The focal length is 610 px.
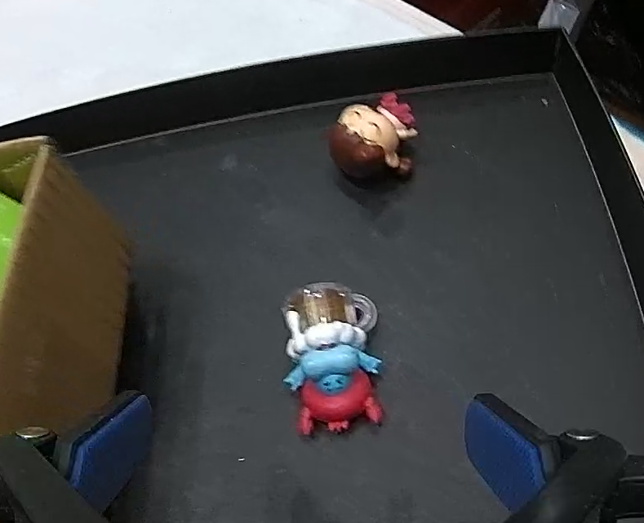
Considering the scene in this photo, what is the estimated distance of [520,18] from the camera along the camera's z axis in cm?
70.8

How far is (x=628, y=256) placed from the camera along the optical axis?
0.796 feet

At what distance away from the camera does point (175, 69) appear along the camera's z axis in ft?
1.196

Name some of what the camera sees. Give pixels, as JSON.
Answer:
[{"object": "small clear mug", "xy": [330, 308]}]

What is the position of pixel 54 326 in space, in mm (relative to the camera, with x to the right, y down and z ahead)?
(-90, 22, 192)

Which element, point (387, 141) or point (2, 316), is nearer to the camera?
point (2, 316)

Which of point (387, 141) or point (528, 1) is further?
point (528, 1)

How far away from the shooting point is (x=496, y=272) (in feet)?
0.829

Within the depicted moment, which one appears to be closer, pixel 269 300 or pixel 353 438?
pixel 353 438

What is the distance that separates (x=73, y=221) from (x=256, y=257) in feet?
0.291

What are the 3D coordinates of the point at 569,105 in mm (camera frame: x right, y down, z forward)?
(129, -80, 291)

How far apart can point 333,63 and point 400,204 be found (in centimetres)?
8.2

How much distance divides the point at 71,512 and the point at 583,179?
0.266 meters

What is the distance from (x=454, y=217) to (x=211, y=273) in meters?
0.112

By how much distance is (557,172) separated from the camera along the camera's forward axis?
274 mm

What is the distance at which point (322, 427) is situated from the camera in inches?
9.01

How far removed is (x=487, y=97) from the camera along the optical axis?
30.3cm

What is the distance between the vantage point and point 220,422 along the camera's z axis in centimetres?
23.5
